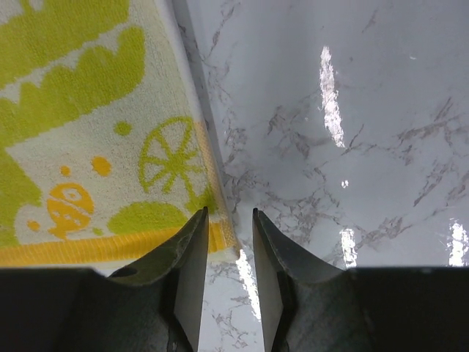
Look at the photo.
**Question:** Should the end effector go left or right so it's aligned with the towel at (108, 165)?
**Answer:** left

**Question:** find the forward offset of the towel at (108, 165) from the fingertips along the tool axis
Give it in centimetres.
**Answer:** 2.3

